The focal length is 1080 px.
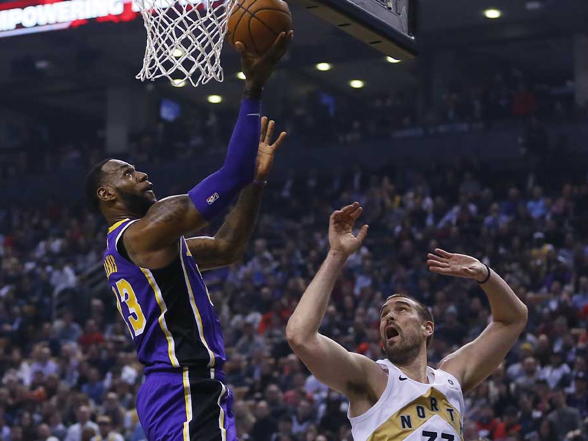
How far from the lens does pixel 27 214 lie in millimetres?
21904

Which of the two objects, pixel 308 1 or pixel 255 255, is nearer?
pixel 308 1

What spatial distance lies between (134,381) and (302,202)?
6.66m

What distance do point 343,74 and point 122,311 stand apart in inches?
778

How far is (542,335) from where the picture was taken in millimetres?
11814

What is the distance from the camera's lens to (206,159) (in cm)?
2145

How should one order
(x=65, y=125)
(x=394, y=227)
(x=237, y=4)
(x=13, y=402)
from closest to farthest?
(x=237, y=4)
(x=13, y=402)
(x=394, y=227)
(x=65, y=125)

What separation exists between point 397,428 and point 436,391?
259mm

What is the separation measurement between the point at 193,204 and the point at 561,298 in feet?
31.9

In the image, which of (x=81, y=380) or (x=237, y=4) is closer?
(x=237, y=4)

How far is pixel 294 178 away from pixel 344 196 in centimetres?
200

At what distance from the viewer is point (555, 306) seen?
13108 mm

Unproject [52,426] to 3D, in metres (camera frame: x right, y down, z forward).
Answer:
(-2.96, 2.53, 13.17)

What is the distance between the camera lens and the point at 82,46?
851 inches

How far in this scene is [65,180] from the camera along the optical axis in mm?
22629

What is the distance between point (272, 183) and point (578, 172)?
5.97m

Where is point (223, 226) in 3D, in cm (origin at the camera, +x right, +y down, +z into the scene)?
(-31, 3, 475)

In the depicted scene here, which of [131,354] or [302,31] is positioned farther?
[302,31]

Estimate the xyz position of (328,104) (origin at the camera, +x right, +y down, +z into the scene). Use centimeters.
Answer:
(78, -258, 2401)

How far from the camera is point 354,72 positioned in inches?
926

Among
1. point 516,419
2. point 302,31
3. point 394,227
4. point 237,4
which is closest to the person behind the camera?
point 237,4

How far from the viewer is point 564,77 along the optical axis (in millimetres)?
22646

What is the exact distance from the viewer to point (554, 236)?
15089mm
